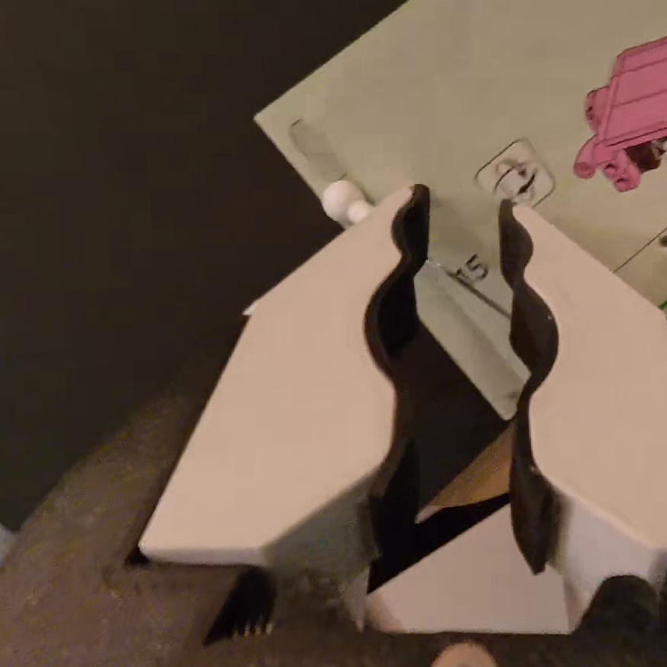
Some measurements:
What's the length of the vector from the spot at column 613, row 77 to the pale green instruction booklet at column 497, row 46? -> 31 millimeters
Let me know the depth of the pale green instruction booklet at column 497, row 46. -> 139 millimeters
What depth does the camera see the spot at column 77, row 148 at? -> 150 millimeters
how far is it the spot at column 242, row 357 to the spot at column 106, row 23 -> 94 millimeters
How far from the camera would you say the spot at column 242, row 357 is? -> 95 millimeters
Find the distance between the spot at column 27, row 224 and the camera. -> 154 millimeters
